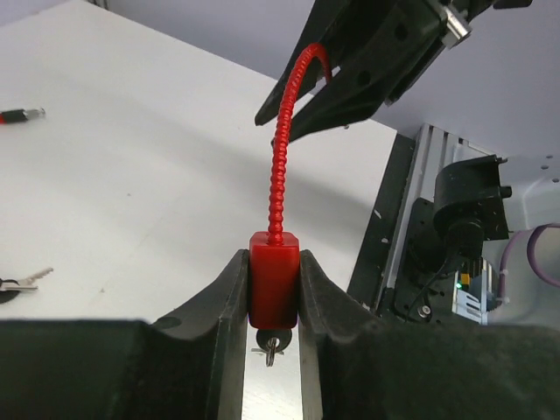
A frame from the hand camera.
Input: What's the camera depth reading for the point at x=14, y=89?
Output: Estimated at 19.6 inches.
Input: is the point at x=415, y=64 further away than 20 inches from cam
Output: no
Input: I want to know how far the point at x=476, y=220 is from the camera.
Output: Around 13.1 inches.
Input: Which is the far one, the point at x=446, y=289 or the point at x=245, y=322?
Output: The point at x=446, y=289 is further away.
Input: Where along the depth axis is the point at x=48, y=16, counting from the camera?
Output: 24.8 inches.
